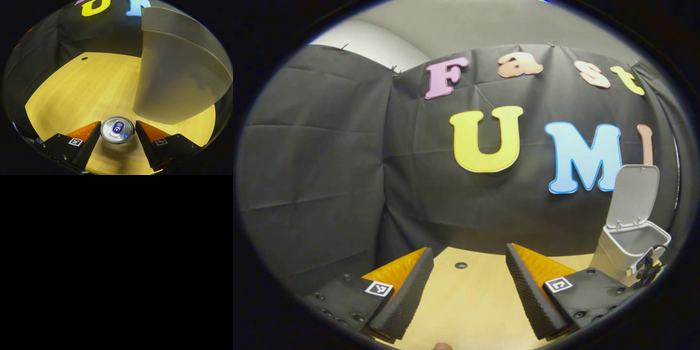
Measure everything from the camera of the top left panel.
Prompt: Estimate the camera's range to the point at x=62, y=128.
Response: Somewhere near 7.6 in.

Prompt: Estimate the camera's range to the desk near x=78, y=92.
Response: Somewhere near 12.1 in.

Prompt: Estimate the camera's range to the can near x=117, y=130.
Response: Somewhere near 4.5 in.

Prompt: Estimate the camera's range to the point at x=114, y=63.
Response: Somewhere near 17.4 in.

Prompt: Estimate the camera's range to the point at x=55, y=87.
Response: Somewhere near 13.5 in.

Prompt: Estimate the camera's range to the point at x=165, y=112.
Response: Somewhere near 5.9 in.

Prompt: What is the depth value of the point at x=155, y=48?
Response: The depth is 3.1 in.

